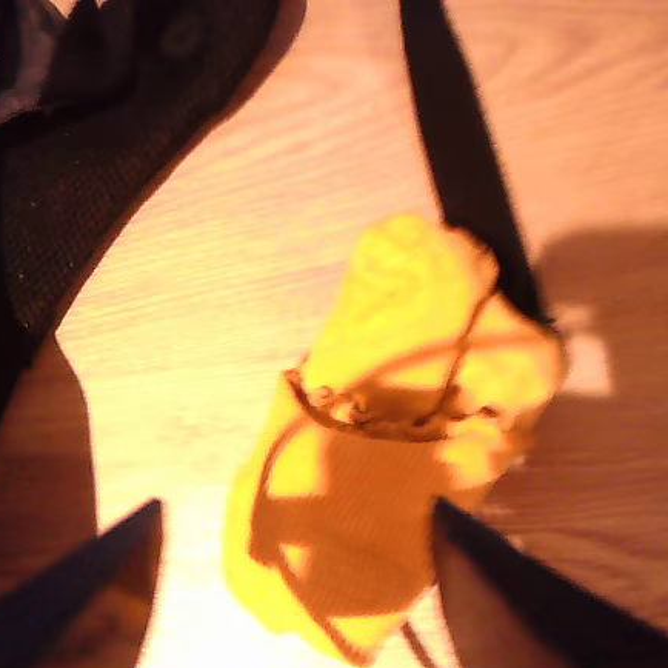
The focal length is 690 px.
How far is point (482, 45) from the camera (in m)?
0.280
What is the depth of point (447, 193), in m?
0.270
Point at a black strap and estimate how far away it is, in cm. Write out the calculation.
Pixel: (468, 180)
Edges: (432, 174), (494, 155)
Size in pixels = sqrt((494 - 432)**2 + (174 - 155)**2) = 65 px
Real size ~ 2.4 cm
Depth = focal length * real size / size in pixels = 690 * 2.4 / 65 = 25.5 cm
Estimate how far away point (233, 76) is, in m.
0.292
